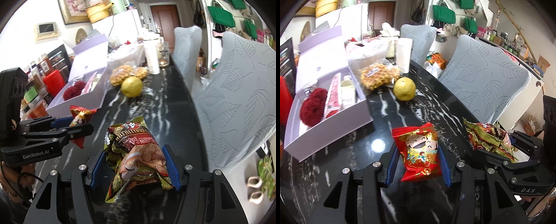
The scene depth at the red packet near [79, 119] is 14.4 cm.
Measured from the camera, the red container near [53, 82] is 38.1 cm away.
Seen from the camera, the point at [67, 176] lies at a depth of 6.0 cm.
The vector from the red container near [53, 82] to the point at [167, 158] has a length of 55.4 cm.
The camera's distance to the point at [167, 158] comes out to 9.1 cm.
Between the red packet near [79, 119] and the point at [174, 41], the distance is 405.9 cm.
When the point at [169, 76] and the point at [153, 198] are compared by camera distance, the farther is the point at [169, 76].
Of the two, the point at [73, 134] and the point at [123, 178], the one nearest the camera is the point at [123, 178].
